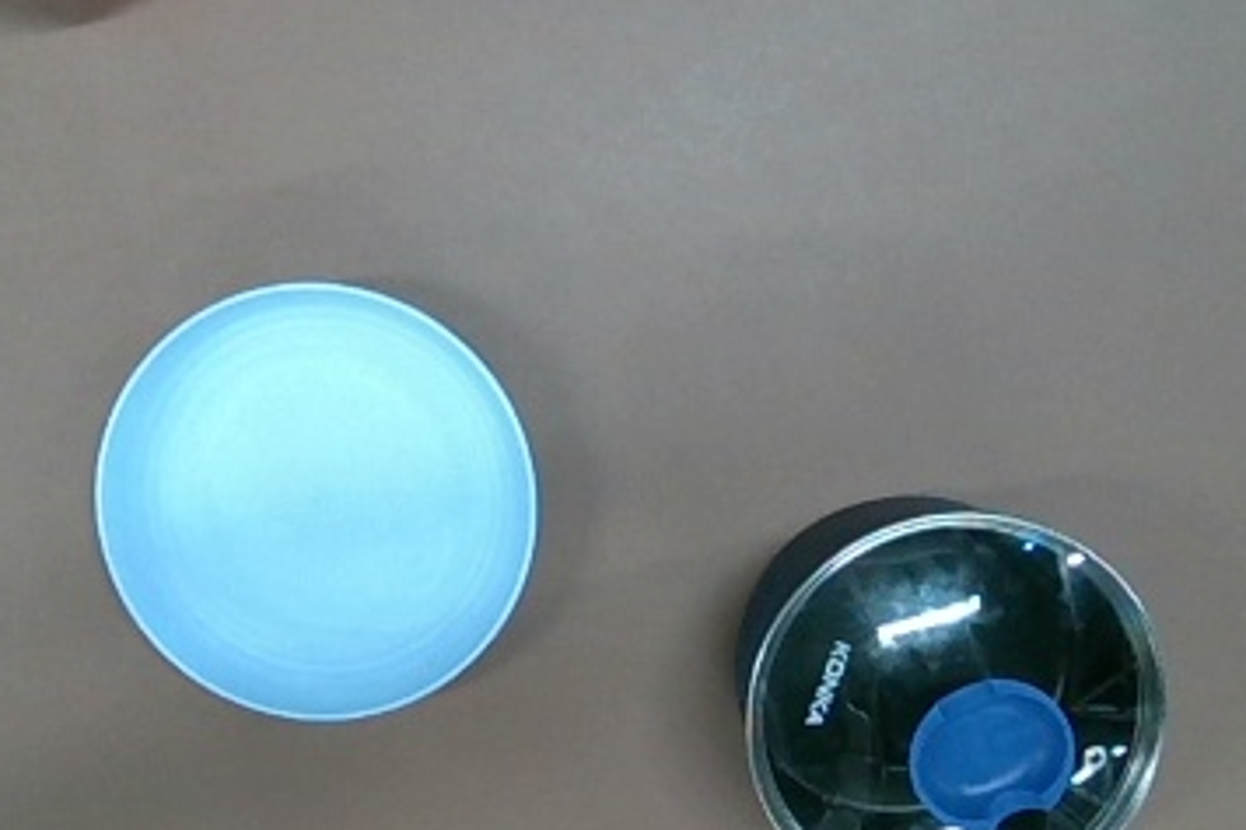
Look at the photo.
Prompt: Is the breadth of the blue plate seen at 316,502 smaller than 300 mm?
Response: yes

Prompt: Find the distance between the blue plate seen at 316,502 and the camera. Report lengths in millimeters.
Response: roughly 626 mm

